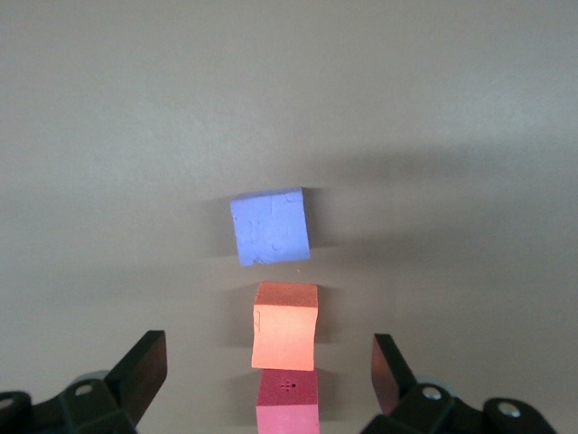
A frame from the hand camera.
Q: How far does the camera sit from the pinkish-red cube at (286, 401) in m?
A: roughly 0.338 meters
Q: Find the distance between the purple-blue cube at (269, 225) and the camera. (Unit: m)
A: roughly 0.300 meters
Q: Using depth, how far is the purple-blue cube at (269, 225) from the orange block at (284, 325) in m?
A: roughly 0.094 meters
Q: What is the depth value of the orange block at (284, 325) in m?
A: roughly 0.317 meters
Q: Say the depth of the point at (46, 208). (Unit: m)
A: roughly 0.363 meters
